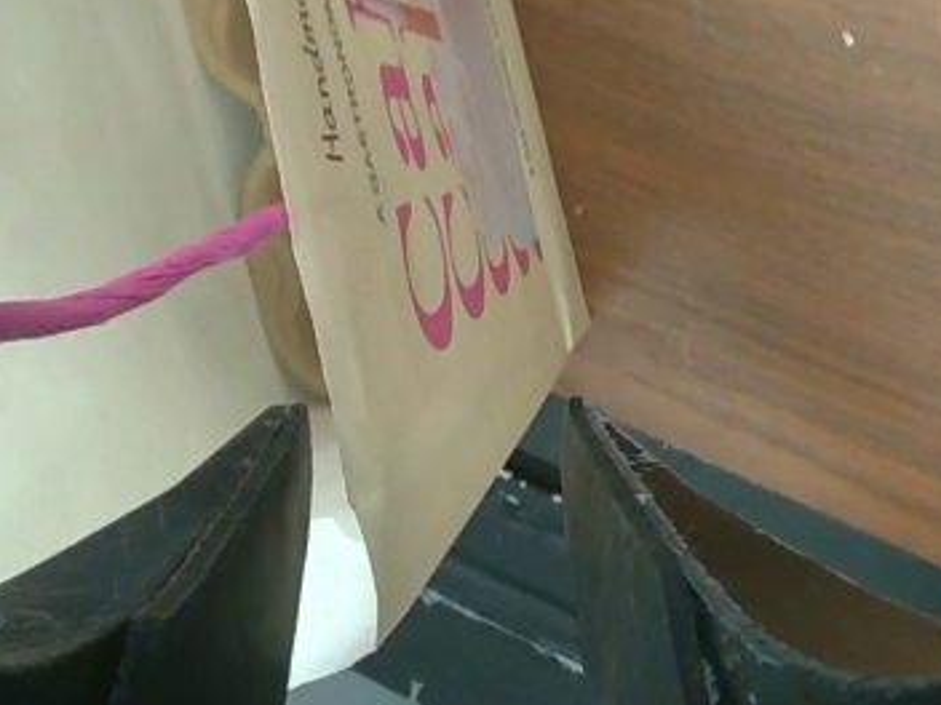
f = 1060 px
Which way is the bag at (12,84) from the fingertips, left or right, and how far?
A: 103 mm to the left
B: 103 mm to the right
A

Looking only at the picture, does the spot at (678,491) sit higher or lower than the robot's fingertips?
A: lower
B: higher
A

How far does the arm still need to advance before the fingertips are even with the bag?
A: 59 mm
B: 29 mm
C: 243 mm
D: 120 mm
D

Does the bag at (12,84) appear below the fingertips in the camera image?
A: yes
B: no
B

